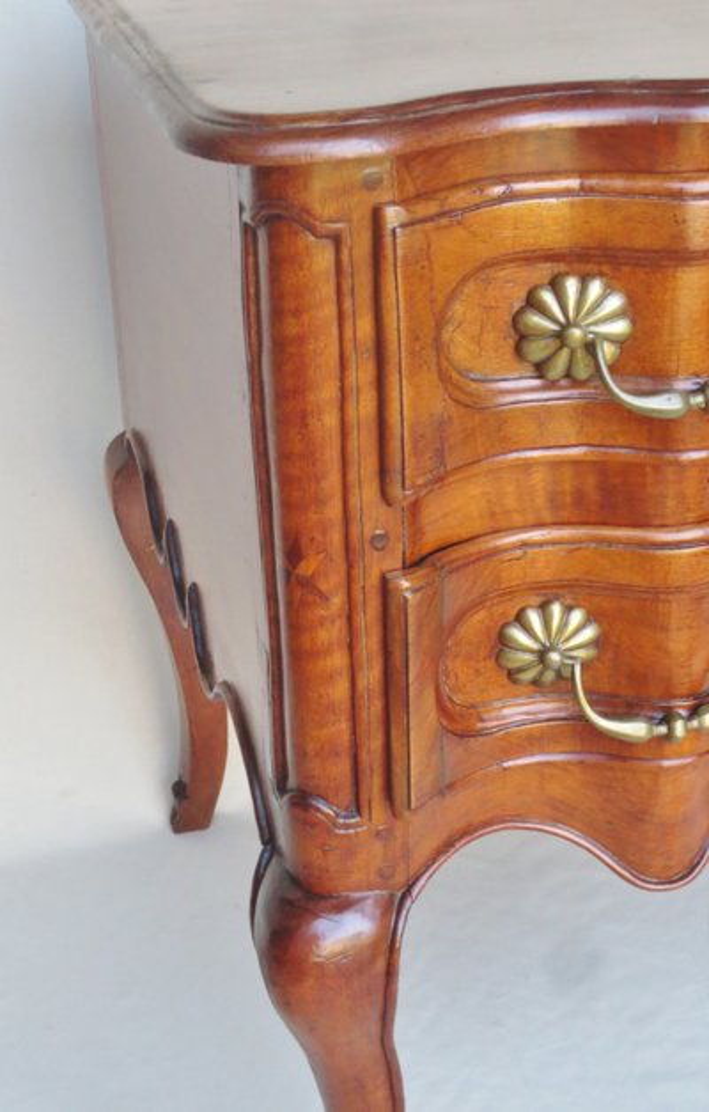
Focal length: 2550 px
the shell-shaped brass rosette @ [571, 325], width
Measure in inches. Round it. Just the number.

2

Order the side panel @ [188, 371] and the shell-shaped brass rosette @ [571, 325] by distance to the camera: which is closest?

shell-shaped brass rosette

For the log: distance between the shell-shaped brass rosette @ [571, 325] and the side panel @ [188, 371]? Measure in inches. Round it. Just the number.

9

